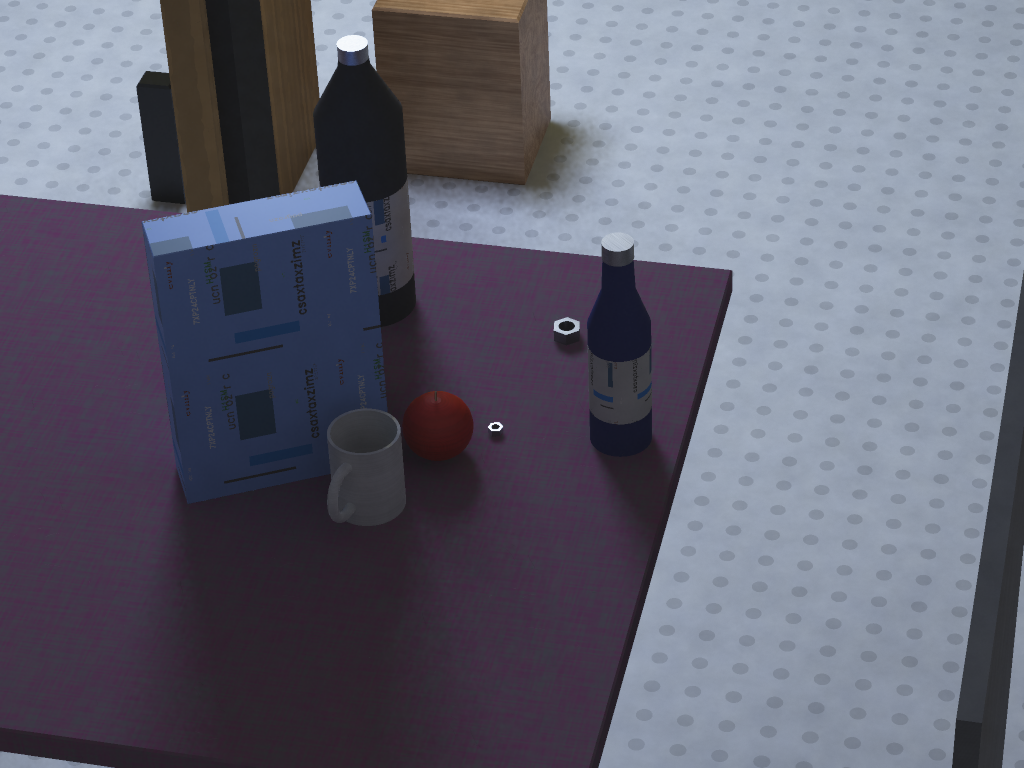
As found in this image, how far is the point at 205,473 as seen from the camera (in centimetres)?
270.5

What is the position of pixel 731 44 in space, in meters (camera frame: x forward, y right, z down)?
(4.838, 0.369, -0.571)

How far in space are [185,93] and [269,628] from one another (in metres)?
1.641

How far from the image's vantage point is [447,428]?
8.918ft

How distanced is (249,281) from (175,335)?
84mm

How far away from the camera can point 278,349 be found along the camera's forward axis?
2642mm

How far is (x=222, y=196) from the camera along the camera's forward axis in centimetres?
417.7

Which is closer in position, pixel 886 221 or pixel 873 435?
pixel 873 435

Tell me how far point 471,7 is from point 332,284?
1.827 m

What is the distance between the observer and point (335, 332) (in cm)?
264.9

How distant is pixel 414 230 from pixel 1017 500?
1994 millimetres

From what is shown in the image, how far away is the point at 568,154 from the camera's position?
15.075 ft

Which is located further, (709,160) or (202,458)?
(709,160)

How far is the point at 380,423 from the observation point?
2.691 m

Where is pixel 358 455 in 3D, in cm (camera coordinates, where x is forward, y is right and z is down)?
(263.5, -14.1, 6.6)

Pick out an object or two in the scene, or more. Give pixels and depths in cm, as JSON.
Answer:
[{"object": "bottle", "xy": [372, 160], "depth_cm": 280.5}, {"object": "box", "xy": [265, 334], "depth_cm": 262.8}]

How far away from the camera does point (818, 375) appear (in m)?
4.125

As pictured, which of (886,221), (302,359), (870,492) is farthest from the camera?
(886,221)
